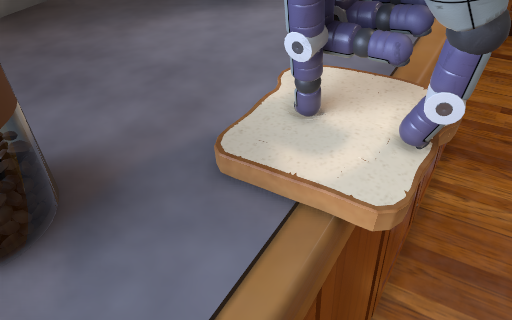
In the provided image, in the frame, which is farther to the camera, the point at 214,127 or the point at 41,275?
the point at 214,127

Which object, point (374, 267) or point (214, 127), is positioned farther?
point (374, 267)

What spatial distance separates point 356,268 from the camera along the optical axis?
663 mm

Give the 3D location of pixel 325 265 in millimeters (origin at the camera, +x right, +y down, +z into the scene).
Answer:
(33, 50, 199)

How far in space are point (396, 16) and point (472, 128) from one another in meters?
1.787

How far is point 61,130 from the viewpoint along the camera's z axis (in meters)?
0.257

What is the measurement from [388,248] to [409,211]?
0.234 metres

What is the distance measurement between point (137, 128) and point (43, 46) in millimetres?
173

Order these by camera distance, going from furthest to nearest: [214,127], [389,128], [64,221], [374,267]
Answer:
[374,267]
[214,127]
[389,128]
[64,221]

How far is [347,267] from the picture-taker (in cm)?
59.3

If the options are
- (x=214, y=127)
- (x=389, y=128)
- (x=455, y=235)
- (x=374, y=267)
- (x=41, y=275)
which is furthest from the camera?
(x=455, y=235)

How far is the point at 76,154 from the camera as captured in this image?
9.30 inches

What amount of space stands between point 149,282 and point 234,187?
0.062 metres

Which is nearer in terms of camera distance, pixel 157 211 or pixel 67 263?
pixel 67 263

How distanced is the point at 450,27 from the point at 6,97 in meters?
0.171

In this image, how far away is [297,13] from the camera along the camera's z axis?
18.8 cm

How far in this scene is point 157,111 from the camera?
26.8 cm

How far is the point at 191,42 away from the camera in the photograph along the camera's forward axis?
0.351 meters

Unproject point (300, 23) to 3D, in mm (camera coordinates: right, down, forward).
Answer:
(20, -62, 191)

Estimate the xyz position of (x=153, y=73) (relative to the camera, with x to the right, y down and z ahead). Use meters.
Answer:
(-0.075, -0.063, 0.310)

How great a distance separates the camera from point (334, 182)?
18.7 centimetres

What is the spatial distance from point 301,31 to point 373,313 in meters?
1.065

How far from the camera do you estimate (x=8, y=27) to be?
403mm
